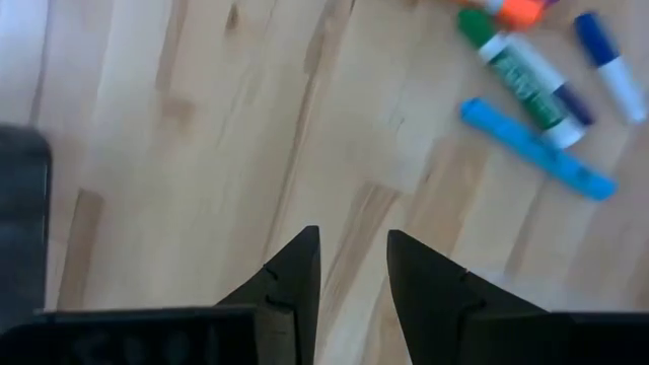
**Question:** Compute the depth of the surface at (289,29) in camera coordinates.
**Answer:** 24.2 cm.

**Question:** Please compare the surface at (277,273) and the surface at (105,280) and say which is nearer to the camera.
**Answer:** The surface at (277,273).

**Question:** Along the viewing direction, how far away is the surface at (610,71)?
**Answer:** 22.4 cm.

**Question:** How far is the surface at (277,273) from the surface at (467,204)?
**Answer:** 21.5 cm.

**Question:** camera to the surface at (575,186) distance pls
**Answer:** 23.2 cm.

